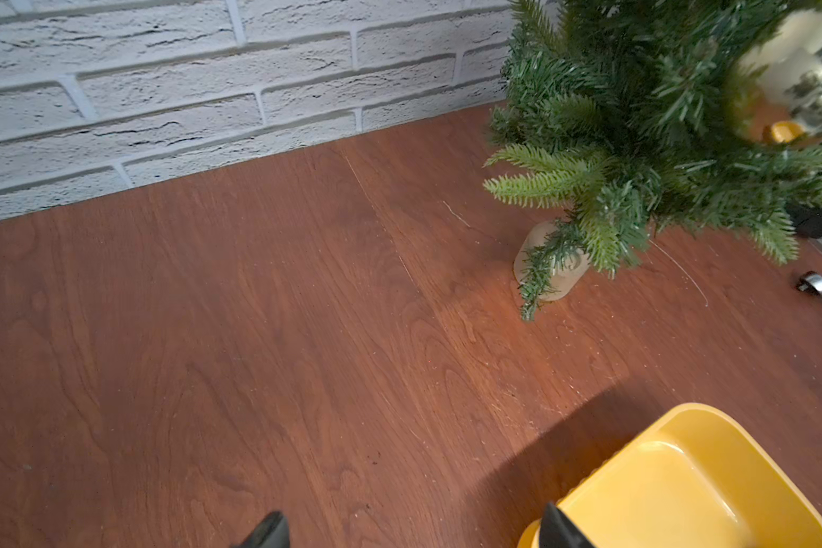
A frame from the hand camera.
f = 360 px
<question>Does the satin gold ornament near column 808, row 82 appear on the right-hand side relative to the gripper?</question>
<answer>yes</answer>
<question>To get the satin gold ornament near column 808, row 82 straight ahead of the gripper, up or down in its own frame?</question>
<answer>up</answer>
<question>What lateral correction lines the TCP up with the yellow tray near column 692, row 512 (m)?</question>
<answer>right: 0.264 metres</answer>
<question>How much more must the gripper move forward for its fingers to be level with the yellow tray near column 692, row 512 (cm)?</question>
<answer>about 16.4 centimetres</answer>
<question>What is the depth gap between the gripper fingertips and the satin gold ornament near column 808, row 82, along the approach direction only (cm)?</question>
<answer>about 11.4 centimetres</answer>
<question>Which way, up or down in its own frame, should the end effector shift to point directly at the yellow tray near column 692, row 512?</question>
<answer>down</answer>
